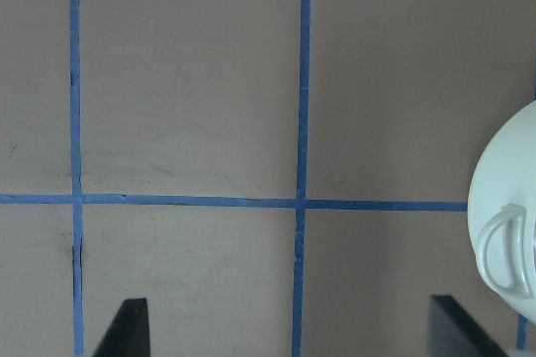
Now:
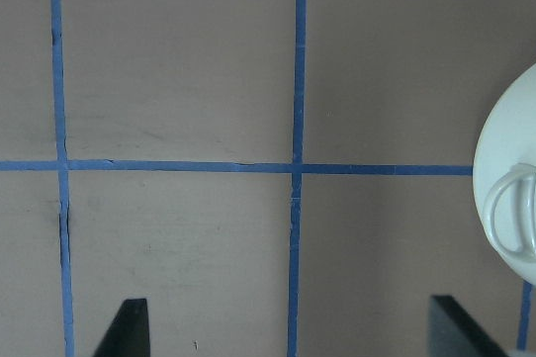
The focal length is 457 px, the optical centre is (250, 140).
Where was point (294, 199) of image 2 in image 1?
[298, 233]
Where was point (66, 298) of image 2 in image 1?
[77, 327]
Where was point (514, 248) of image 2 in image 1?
[506, 284]
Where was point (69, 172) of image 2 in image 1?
[83, 206]
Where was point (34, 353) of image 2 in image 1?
out of view
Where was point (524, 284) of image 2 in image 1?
[519, 317]
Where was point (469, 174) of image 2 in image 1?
[464, 210]
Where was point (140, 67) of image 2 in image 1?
[153, 107]
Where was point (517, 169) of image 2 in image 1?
[508, 210]
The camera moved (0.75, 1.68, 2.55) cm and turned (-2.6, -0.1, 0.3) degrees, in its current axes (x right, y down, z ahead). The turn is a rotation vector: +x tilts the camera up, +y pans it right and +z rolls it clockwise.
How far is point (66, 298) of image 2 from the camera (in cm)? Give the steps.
Same point in image 1: (77, 327)
Lens distortion: small
Corrected for the turn = (77, 327) rotated by (2.6, 0.1, -0.3) degrees = (82, 304)
Parallax in x = 82 - 66 = 16 px
Pixels from centre = 82 - 250 = -168 px
Depth = (focal length × move right - pixels from centre × move ahead) / parallax = (457 × 0.75 - (-168) × 2.55) / 16 = (342.75 - (-428.4)) / 16 = 771.15 / 16 = 48.2 cm
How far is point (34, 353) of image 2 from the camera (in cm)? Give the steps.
Same point in image 1: out of view, so can't triangulate
Estimated depth ≈ 49.5 cm
